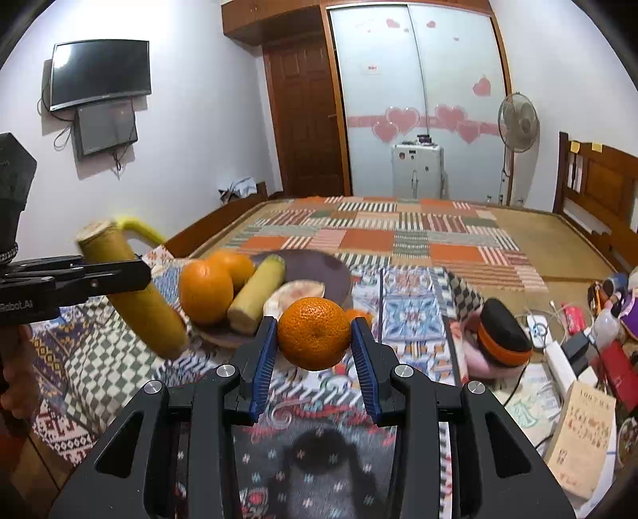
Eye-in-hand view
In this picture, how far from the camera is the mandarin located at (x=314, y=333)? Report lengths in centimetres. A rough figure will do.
Approx. 11 cm

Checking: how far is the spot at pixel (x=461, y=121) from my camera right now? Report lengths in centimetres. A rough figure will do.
Approx. 147 cm

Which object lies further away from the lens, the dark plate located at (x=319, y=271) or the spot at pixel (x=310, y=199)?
The spot at pixel (x=310, y=199)

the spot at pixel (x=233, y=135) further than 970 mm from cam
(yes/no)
Yes

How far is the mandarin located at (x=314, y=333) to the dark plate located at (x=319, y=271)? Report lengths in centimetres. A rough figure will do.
Approx. 21 cm

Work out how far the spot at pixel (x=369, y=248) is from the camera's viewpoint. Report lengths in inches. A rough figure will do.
Approx. 31 in

